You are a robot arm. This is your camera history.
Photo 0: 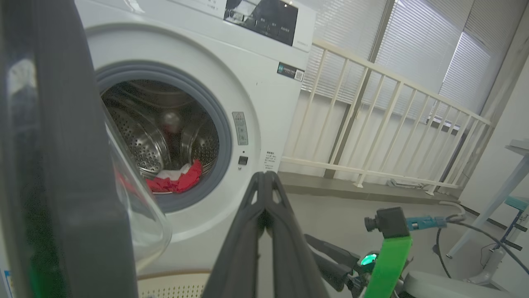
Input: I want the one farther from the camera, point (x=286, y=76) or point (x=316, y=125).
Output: point (x=316, y=125)
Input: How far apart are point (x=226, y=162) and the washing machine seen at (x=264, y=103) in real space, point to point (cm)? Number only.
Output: 16.8
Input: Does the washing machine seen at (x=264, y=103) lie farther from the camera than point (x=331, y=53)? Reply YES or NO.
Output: NO.
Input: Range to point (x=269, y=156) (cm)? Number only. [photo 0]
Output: 50.2
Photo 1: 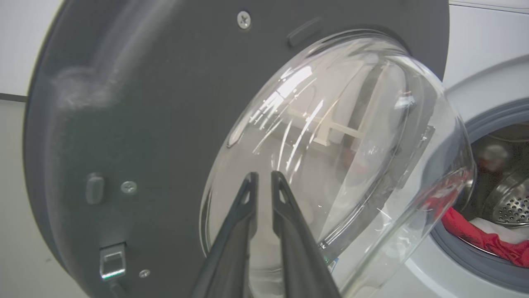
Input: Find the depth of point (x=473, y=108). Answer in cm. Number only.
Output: 30.8
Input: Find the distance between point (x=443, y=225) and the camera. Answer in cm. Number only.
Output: 41.2
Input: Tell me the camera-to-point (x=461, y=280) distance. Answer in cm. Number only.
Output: 37.2
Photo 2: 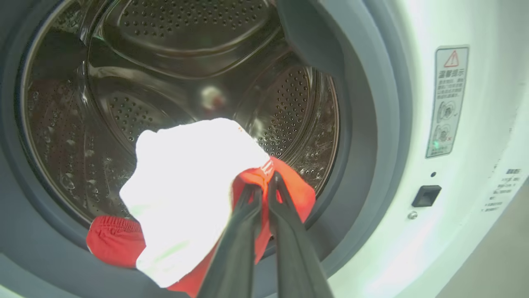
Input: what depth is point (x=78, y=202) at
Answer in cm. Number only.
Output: 21.6
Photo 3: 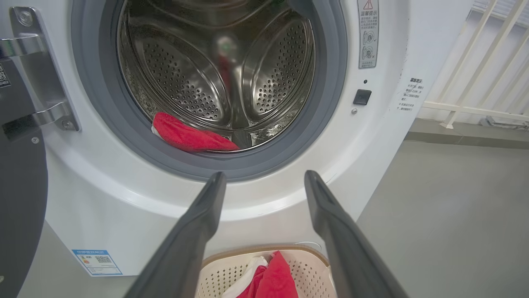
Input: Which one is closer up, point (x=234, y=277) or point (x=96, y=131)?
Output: point (x=96, y=131)
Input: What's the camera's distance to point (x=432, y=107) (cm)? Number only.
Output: 130.0
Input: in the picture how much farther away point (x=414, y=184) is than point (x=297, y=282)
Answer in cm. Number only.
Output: 41.2
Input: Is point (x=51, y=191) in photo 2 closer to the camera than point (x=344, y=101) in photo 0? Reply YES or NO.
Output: YES.
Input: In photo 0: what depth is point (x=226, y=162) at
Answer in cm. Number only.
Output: 48.7
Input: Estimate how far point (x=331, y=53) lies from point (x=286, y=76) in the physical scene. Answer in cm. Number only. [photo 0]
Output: 110.8
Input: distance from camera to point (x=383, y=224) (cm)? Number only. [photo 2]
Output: 18.7
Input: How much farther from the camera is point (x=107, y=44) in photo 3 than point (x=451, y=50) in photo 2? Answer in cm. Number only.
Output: 11.3
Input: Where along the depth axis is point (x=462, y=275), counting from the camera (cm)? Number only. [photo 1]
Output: 36.9
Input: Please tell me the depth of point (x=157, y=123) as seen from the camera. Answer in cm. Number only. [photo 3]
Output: 32.9
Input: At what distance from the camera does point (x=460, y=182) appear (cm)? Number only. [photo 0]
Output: 224.6
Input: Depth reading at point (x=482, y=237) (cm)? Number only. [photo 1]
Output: 40.4
